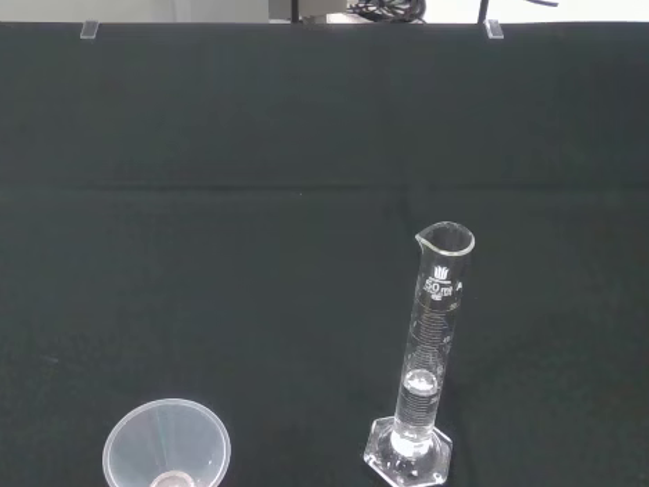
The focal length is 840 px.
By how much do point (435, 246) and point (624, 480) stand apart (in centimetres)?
24.2

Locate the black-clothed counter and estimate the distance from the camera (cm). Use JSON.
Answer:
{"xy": [44, 235], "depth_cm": 73.7}

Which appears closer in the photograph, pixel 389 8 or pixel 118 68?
pixel 118 68

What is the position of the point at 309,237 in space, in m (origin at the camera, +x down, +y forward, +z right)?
(-0.006, 0.755, -0.014)

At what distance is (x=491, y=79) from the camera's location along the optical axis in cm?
97.6

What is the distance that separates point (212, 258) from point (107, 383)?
154 mm

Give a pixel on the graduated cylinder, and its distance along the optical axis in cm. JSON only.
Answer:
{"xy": [426, 367], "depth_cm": 52.4}

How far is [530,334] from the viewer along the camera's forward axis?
0.68m

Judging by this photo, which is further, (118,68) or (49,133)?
(118,68)

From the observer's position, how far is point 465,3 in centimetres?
263.6

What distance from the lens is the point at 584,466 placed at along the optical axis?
23.44 inches

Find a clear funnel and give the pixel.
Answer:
(166, 450)

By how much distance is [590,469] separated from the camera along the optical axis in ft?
1.95

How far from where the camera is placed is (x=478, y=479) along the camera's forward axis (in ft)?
1.91

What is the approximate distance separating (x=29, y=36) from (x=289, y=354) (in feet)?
1.92

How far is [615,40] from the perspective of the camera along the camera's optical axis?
3.467 feet

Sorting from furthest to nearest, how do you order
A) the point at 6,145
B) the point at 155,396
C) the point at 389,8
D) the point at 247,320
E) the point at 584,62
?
the point at 389,8, the point at 584,62, the point at 6,145, the point at 247,320, the point at 155,396

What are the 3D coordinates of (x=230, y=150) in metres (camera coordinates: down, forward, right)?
(-0.095, 0.849, -0.095)

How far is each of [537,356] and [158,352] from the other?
292mm

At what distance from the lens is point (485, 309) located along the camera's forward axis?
0.70 meters
